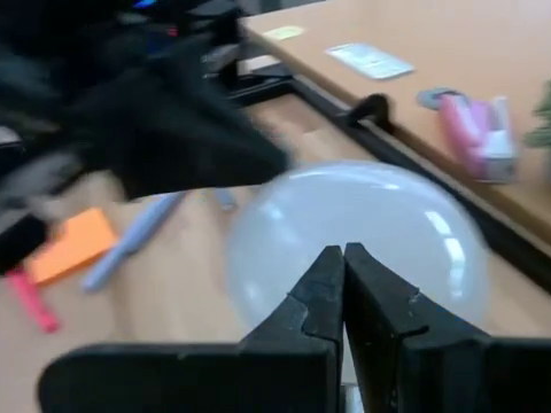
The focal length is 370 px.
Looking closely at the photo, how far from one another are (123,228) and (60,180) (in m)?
0.227

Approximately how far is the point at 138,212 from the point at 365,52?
0.473m

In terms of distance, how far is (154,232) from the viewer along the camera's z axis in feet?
1.208

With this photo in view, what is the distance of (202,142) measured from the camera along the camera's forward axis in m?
0.158

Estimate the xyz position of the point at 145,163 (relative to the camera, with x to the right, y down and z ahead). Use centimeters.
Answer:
(-5.7, -1.9, 17.0)

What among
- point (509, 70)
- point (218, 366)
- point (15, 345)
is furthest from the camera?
point (509, 70)

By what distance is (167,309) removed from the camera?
30.3 centimetres

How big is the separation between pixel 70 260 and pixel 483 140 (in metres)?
0.416

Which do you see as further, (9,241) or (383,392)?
(9,241)

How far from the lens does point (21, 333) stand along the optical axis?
1.000ft

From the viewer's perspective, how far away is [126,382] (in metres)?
0.036

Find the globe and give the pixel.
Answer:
(354, 231)

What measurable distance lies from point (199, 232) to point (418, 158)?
234mm

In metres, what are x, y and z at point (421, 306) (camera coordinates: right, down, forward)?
(0.027, 0.018, 0.067)

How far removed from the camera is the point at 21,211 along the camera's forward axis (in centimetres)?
15.2

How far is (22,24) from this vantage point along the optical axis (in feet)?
0.518

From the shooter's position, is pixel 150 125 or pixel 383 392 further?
pixel 150 125

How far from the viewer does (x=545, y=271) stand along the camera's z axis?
27.3cm
